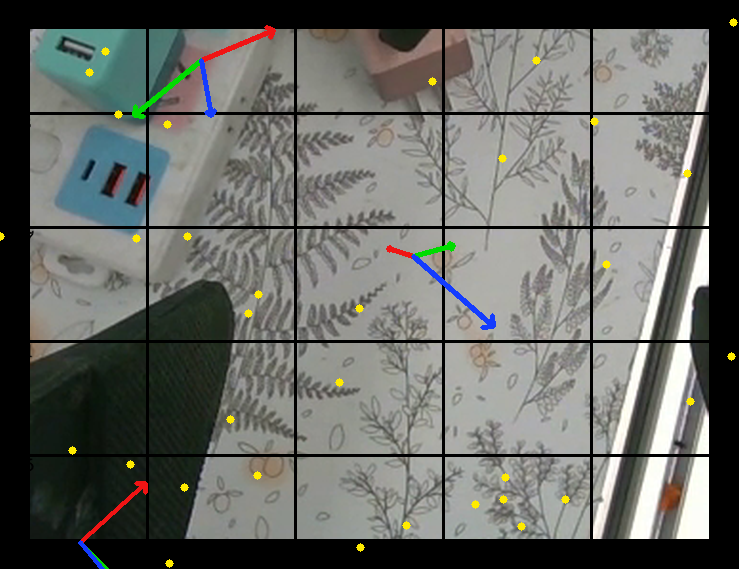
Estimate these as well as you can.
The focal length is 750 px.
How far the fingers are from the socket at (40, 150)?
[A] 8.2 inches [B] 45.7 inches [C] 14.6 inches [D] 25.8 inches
A
